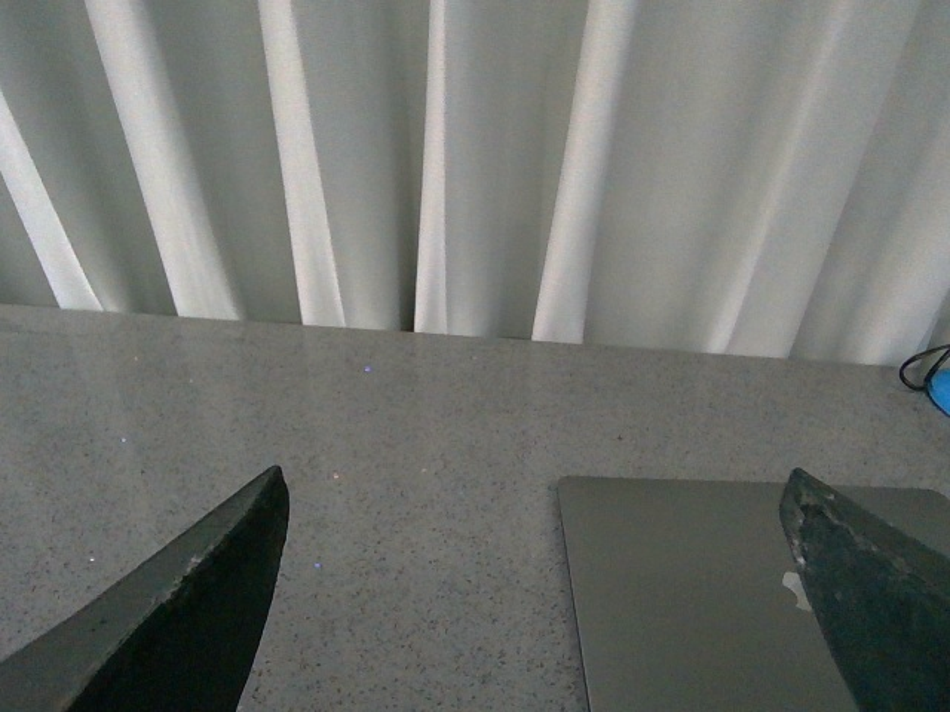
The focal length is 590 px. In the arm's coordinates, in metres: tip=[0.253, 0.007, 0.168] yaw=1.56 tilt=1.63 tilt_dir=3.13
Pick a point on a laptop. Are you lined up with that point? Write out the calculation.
Laptop: at (699, 594)
Spot straight below the gripper: below the picture
Offset right in the picture ≈ 0.143 m
Offset up in the picture ≈ 0.191 m
Picture right, in the arm's axes = (cos(yaw), sin(yaw)) = (cos(1.56), sin(1.56)) = (0.011, 1.000)
Picture up, in the arm's axes = (-sin(yaw), cos(yaw)) = (-1.000, 0.011)
Move = offset right × picture right + offset up × picture up = 0.143 × (0.011, 1.000) + 0.191 × (-1.000, 0.011) = (-0.189, 0.145) m
Goal = tip + move = (0.253, 0.007) + (-0.189, 0.145) = (0.064, 0.152) m
Length of the move = √((-0.189)² + 0.145²) = 0.238 m
Lined up (within 0.02 m)? 0.238 ≥ 0.02, so no
